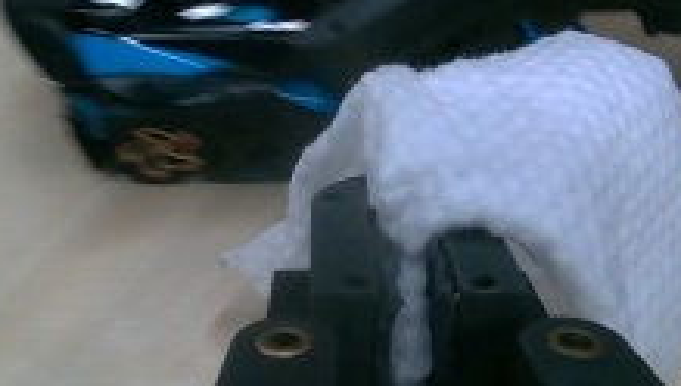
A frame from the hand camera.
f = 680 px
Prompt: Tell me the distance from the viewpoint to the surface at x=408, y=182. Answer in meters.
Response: 0.084

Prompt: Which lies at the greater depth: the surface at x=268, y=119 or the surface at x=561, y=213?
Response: surface at x=268, y=119

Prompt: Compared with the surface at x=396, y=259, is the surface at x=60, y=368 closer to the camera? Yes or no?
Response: no

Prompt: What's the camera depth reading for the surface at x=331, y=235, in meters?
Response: 0.080

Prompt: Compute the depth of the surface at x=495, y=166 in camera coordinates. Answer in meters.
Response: 0.085

